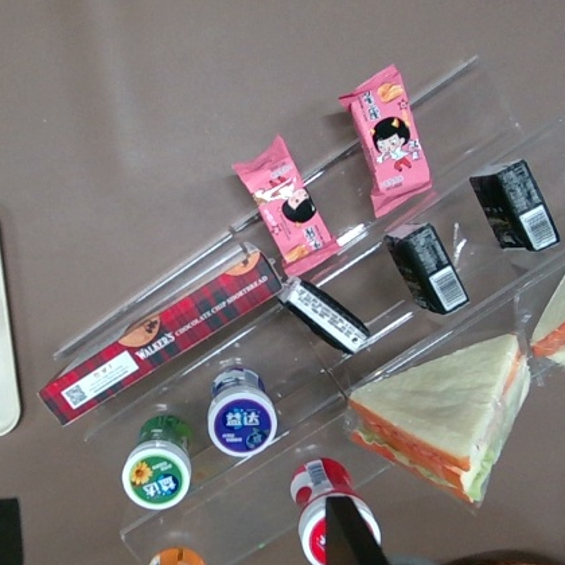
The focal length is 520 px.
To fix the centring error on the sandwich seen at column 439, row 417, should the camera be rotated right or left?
right
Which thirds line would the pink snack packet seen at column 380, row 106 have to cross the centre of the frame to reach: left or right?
left
